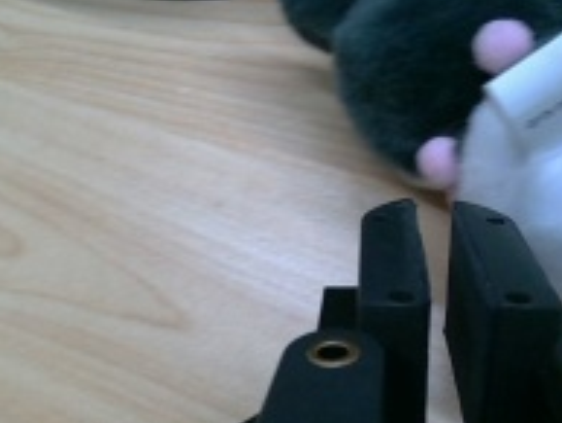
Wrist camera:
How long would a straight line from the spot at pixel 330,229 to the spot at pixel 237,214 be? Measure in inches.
0.9 inches
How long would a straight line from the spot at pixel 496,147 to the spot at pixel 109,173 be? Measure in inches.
4.5 inches
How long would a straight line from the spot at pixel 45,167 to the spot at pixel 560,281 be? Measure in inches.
5.4 inches
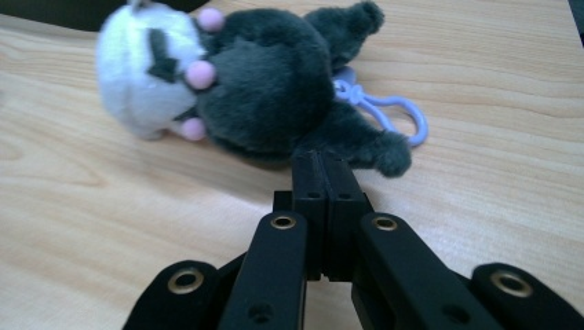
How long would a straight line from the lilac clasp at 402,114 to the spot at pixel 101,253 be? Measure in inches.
6.0 inches
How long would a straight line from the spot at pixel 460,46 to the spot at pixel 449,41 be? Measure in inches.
0.3 inches
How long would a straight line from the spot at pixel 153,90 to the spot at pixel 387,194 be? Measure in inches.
4.2 inches
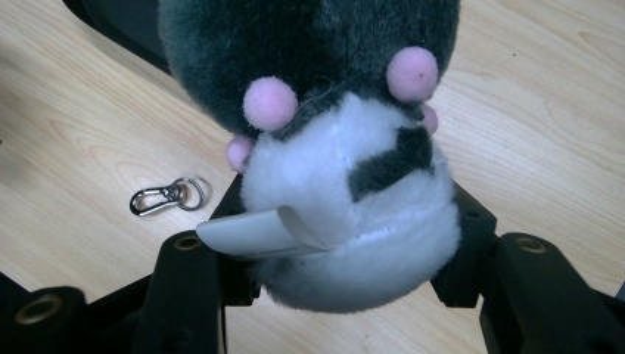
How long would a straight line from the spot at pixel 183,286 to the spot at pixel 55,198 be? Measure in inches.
12.0 inches
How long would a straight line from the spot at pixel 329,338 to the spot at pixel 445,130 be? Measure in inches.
7.6 inches
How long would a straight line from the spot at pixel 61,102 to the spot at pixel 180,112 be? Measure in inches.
4.5 inches
